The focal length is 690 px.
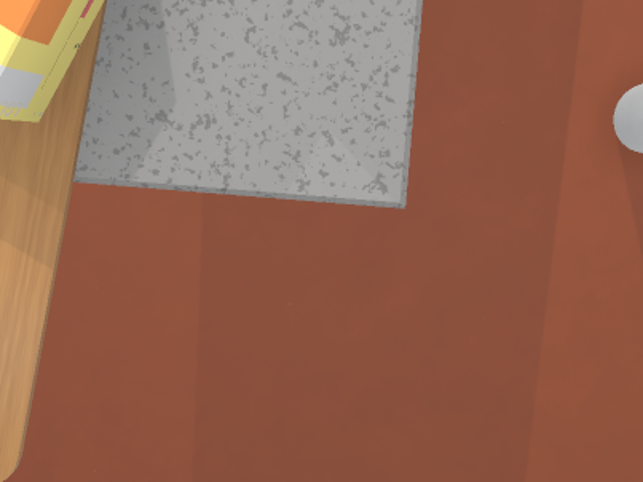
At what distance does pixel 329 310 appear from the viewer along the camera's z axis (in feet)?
3.140

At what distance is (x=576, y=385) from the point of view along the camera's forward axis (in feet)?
3.074

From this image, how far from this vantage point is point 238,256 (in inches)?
37.77

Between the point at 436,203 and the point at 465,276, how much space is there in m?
0.108

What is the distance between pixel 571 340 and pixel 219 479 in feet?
1.772

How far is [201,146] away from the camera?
0.744 ft

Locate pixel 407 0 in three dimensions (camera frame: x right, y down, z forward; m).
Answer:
(0.027, -0.074, 0.215)

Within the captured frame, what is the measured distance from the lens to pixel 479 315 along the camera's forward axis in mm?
938

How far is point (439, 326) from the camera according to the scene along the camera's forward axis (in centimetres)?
94.5

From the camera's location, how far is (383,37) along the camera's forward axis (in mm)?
217

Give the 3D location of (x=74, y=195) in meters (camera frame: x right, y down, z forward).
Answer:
(-0.328, -0.060, 0.970)

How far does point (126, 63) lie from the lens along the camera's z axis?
226 mm

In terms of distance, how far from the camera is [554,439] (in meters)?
0.950

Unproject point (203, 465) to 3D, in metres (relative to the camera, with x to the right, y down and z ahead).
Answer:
(-0.168, 0.322, 1.004)
